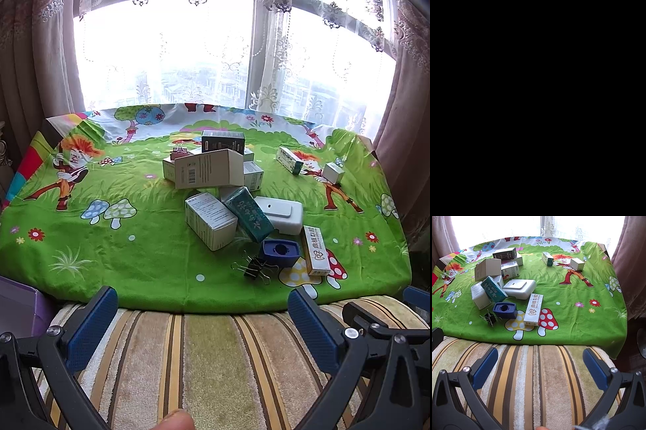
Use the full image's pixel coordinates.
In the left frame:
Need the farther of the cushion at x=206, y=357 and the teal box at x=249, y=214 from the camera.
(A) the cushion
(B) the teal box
B
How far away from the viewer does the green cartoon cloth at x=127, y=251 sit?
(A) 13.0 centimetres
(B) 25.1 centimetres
B
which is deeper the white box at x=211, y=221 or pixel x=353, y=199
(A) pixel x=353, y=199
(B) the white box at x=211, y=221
A
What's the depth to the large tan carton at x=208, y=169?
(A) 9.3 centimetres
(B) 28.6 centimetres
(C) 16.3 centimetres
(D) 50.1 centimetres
B
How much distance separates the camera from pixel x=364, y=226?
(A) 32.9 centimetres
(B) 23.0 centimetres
A
